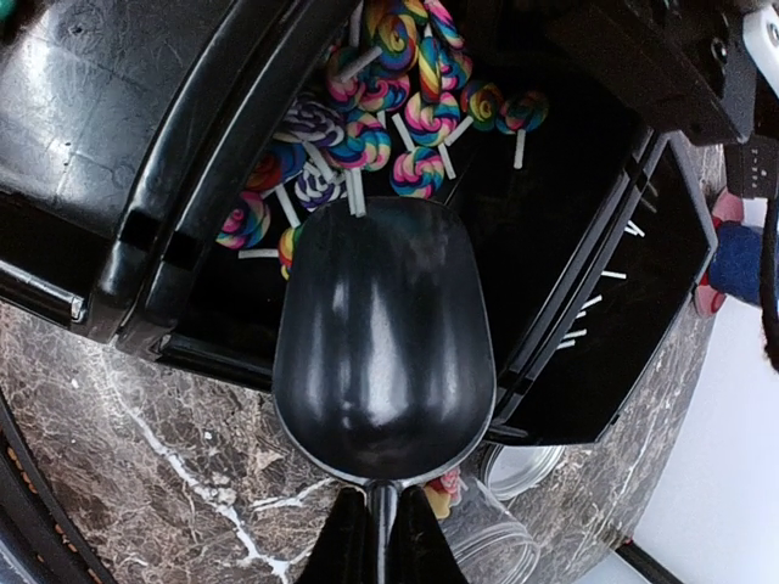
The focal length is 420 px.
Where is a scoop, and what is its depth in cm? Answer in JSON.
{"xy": [385, 368], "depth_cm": 9.7}
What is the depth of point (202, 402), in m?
0.18
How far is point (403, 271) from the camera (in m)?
0.11
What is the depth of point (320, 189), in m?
0.15
